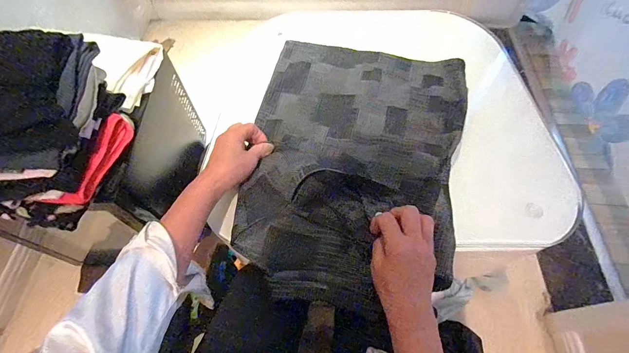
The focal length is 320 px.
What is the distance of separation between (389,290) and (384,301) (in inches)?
0.60

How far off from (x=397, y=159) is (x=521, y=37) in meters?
1.303

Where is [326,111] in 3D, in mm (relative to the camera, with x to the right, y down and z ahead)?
(21, -116, 571)

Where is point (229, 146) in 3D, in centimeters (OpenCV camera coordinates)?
(-11.9, -4.3, 45.0)

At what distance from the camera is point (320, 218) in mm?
469

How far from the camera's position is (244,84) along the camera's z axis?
1.588 metres

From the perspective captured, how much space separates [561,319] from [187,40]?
67.06 inches

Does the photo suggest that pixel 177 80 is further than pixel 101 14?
No

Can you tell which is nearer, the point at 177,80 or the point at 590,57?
the point at 177,80

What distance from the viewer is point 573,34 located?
1.058 meters

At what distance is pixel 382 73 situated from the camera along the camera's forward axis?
0.595m

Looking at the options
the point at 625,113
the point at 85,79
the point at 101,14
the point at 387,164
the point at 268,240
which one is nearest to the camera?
the point at 268,240

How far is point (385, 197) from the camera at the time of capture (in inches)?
18.24

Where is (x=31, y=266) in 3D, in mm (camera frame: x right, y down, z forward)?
(-856, 274, 977)

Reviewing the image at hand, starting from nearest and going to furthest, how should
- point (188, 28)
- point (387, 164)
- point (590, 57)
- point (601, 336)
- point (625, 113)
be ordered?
1. point (387, 164)
2. point (601, 336)
3. point (625, 113)
4. point (590, 57)
5. point (188, 28)

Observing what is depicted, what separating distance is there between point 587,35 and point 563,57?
0.318 ft

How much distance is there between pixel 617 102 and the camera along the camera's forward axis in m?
0.928

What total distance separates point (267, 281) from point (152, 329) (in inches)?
6.54

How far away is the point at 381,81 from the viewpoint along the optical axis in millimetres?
588

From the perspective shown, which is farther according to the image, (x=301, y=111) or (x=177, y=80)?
(x=177, y=80)

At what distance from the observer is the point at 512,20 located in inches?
55.53

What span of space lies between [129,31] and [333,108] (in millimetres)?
1255

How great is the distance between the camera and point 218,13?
4.714 feet
